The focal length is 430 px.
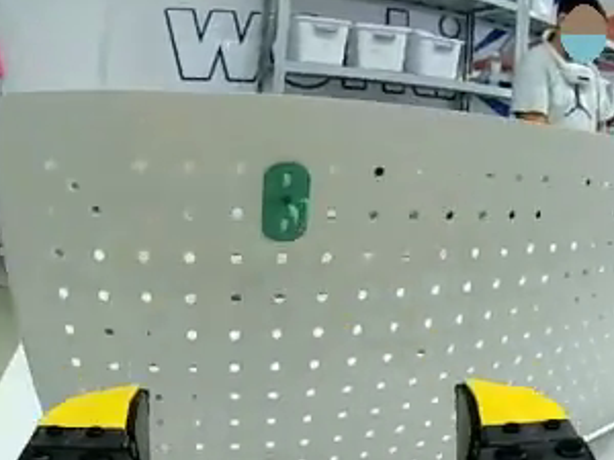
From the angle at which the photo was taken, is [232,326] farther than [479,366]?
No

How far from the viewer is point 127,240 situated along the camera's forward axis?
0.223 m

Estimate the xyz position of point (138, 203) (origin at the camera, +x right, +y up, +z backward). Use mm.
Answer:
(-89, 13, -218)

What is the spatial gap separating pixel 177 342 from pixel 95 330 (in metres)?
0.051

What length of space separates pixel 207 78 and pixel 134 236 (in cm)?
249.9

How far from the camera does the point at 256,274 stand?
0.806ft

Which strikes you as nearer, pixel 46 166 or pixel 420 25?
pixel 46 166

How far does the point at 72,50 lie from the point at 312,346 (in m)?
2.596

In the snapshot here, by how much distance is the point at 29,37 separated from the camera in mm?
2024

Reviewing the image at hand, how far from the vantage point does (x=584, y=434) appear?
0.418m

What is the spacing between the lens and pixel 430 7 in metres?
2.634

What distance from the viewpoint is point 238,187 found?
22.6 centimetres

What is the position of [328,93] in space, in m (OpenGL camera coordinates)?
(0.142, 0.886, -2.714)

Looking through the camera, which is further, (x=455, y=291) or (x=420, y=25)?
(x=420, y=25)

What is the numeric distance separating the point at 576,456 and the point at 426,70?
2.442 meters

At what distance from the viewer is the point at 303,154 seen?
0.747ft

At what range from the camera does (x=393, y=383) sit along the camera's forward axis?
0.297 meters
